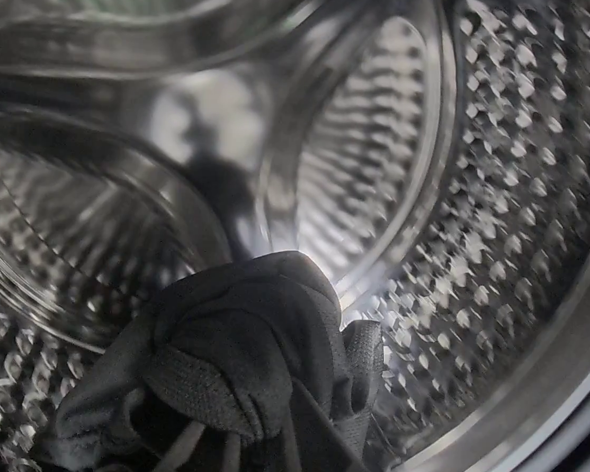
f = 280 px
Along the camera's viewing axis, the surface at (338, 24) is 176 mm out.
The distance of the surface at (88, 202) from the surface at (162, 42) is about 142 mm.
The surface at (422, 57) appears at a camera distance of 207 mm.
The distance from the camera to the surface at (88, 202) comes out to 190 mm.
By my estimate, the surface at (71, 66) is 128 mm from the camera.
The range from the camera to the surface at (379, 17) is 185 mm.
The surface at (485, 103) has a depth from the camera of 203 mm.
